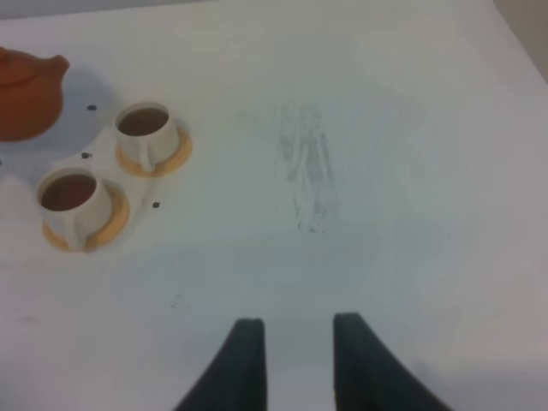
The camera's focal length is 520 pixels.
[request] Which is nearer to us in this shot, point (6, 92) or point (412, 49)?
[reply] point (6, 92)
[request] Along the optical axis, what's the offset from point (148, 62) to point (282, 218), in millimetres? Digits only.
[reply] -134
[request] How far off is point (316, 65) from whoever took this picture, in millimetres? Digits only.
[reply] 523
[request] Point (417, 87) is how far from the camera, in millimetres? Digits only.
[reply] 496
